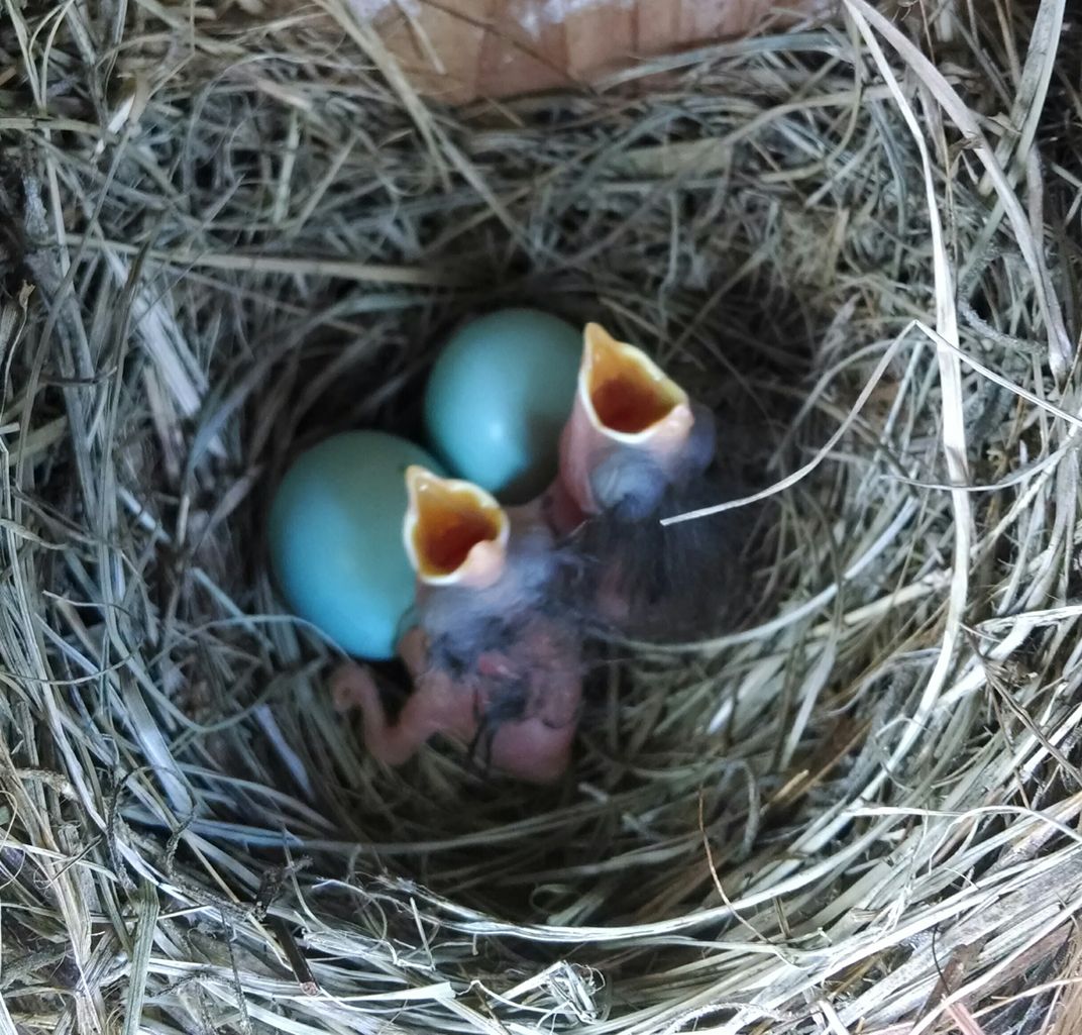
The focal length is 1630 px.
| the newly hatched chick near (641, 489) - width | 16mm |
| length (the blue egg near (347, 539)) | 20mm |
